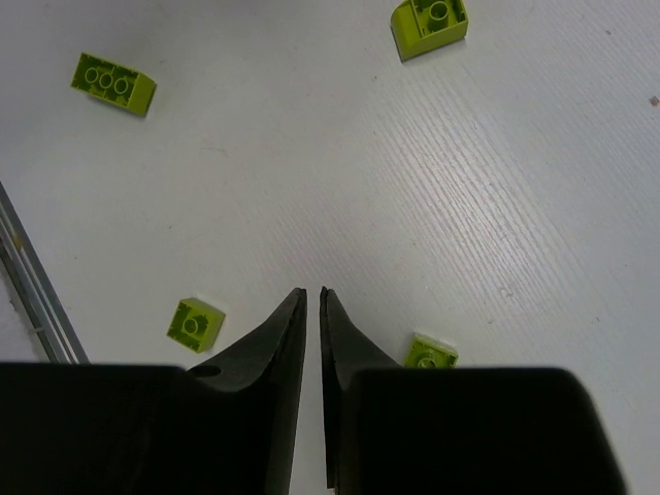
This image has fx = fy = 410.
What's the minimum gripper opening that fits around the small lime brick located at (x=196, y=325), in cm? Maybe 3.7 centimeters.
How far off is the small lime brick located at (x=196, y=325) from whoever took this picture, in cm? It's 31.5 centimeters away.
